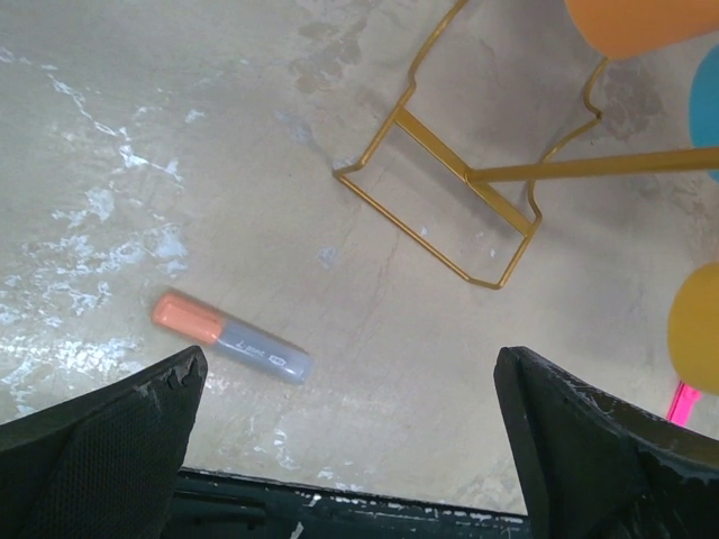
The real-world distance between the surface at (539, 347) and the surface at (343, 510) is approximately 23.1 centimetres.
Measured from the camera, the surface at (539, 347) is 45.3 centimetres away.
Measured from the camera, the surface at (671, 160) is 20.5 centimetres away.
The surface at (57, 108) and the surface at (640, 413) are 34.5 centimetres apart.
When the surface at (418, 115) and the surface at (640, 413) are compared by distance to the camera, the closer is the surface at (640, 413).
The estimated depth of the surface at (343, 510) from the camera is 39.8 centimetres.
